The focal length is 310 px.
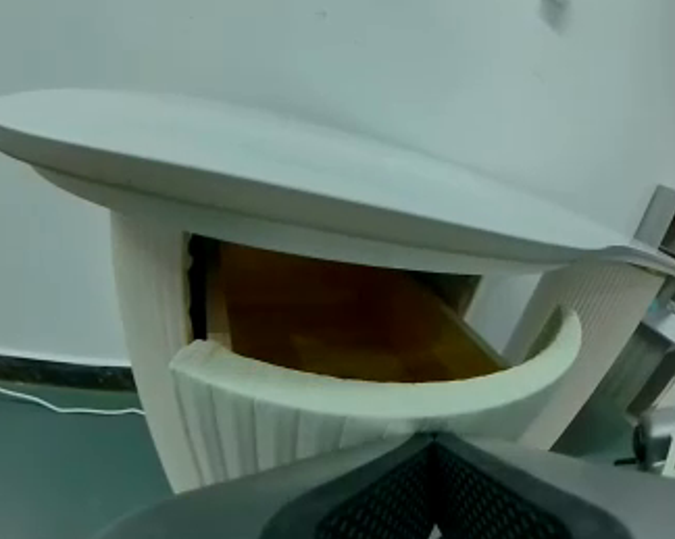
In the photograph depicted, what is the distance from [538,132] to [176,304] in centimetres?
97.3

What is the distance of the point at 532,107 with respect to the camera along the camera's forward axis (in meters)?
0.71

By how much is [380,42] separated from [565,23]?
57.1 centimetres

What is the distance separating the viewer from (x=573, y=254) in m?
0.12

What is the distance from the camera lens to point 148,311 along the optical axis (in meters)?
0.21

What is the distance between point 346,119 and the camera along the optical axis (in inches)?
26.30

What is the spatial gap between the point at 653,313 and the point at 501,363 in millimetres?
1663

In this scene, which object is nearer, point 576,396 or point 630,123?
point 576,396

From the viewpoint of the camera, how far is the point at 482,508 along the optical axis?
0.07 m

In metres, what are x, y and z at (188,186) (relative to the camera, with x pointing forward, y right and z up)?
(0.072, -0.034, 0.019)

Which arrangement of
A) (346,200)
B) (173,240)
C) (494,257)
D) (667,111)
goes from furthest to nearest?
(667,111)
(173,240)
(494,257)
(346,200)

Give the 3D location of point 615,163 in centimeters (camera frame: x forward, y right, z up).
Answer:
(85.4, 101.7, 42.8)

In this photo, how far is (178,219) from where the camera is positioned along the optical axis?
101 mm

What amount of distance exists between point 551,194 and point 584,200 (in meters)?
0.20

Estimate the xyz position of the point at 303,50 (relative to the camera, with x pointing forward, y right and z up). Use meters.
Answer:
(0.588, -0.090, 0.442)

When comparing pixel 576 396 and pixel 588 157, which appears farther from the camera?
pixel 588 157

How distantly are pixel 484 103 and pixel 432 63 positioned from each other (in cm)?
17.7

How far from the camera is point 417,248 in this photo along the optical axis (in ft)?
0.29

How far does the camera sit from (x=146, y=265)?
201mm

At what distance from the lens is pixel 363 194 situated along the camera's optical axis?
0.08 m

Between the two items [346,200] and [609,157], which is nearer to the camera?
[346,200]

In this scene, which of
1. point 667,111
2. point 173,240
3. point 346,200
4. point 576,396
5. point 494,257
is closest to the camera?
point 346,200

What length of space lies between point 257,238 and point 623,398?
1.76 m
